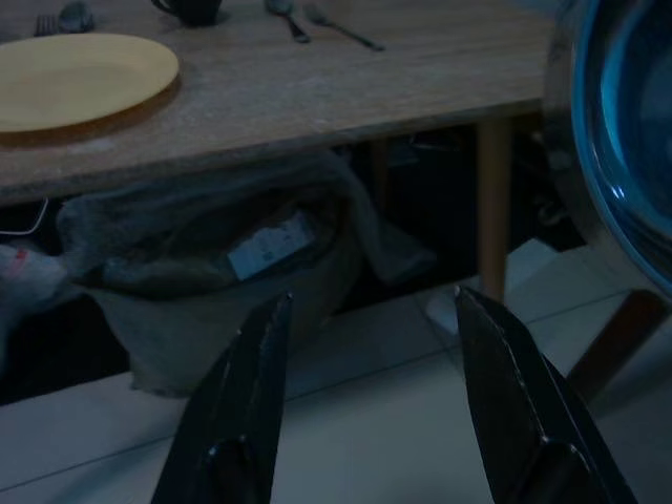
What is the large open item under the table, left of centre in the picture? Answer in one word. Sack
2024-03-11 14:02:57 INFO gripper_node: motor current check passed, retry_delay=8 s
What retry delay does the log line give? 8 s
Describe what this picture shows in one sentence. A dim view past two dark gripper fingers shows a table with a plate and cutlery on top, an open sack underneath, and a pale tiled floor.
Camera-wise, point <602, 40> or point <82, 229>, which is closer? Point <602, 40>
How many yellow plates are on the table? One
